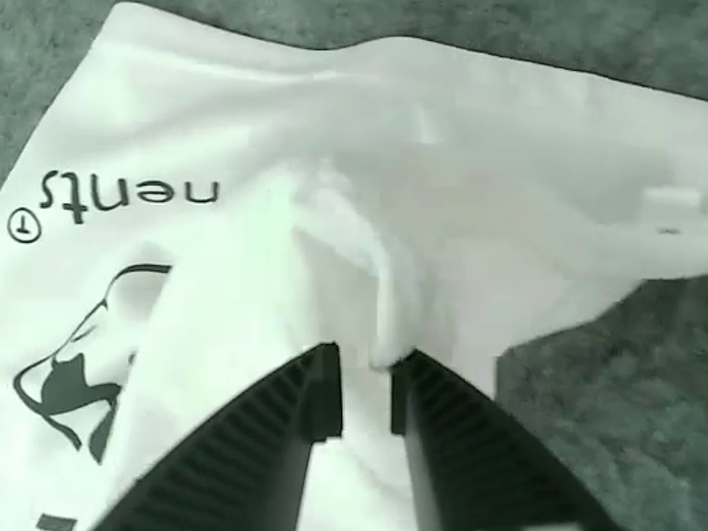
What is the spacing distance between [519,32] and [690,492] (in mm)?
141

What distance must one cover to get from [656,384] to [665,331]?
0.052 feet

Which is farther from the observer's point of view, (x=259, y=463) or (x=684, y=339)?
(x=684, y=339)

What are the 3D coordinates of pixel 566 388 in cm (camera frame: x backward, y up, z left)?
(-18.0, -3.6, -6.2)

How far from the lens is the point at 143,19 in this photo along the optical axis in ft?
0.631

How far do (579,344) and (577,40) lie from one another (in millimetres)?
83

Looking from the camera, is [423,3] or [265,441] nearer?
[265,441]

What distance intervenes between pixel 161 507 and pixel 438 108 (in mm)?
115

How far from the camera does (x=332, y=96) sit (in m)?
0.167

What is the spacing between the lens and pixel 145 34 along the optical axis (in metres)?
0.190

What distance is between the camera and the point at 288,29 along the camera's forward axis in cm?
18.0

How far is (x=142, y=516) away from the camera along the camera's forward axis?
0.284 ft

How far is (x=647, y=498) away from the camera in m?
0.184

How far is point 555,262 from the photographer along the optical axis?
0.526 ft

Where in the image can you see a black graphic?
[81,382]

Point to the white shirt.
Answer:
(489, 204)

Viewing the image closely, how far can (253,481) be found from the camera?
0.094 meters

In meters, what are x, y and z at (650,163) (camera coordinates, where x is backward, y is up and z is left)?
(-0.153, 0.025, -0.074)
